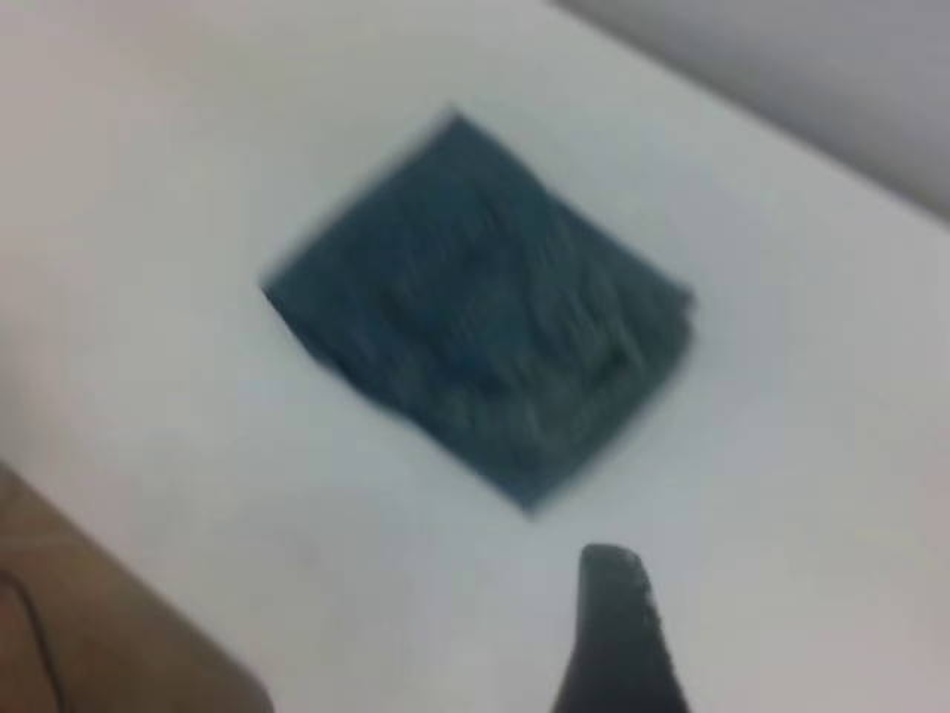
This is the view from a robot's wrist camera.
Input: Does the pants measure less than 0.4 m from side to side? Answer in JSON.
Output: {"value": true}
Input: Along the viewing direction, how far away is the pants? (in m) Answer in JSON.
Output: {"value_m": 0.640}
